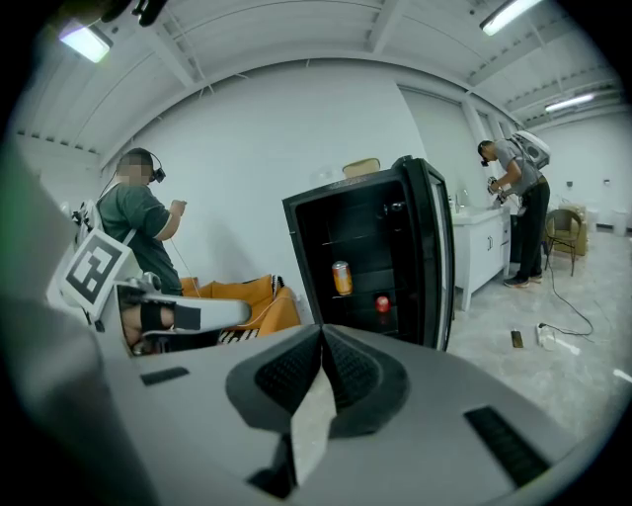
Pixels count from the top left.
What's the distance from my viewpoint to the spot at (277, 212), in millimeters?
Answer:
1124 millimeters
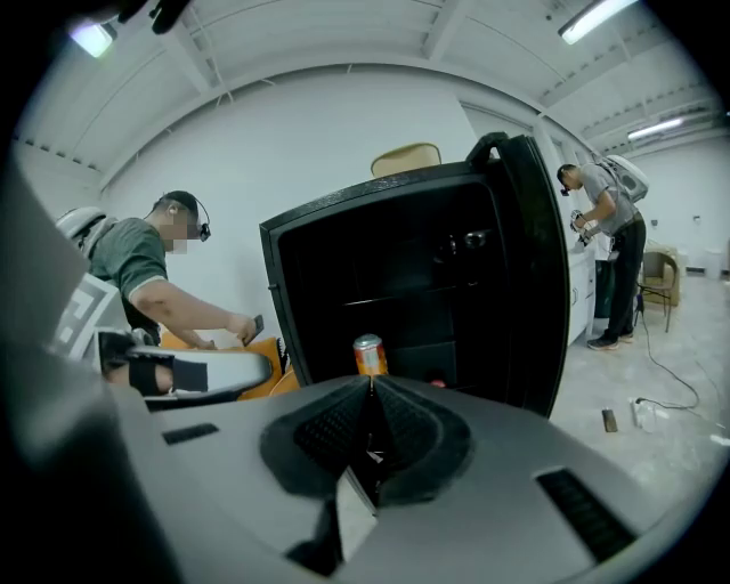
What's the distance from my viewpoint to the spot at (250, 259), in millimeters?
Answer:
910 millimeters
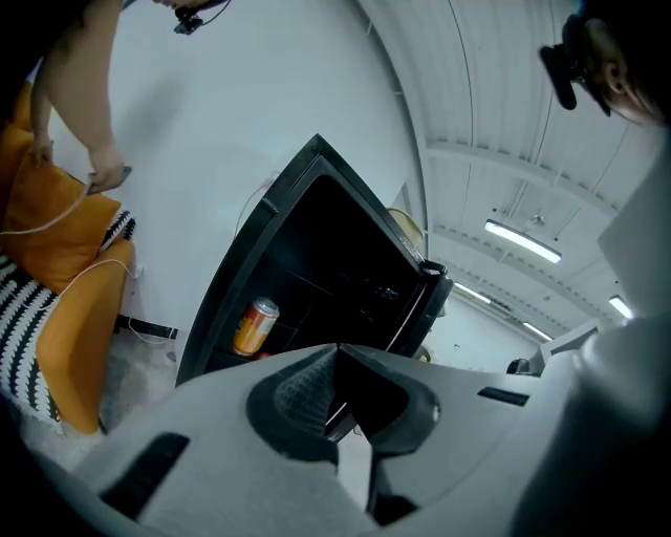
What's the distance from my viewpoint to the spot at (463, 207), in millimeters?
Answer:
2053 millimeters
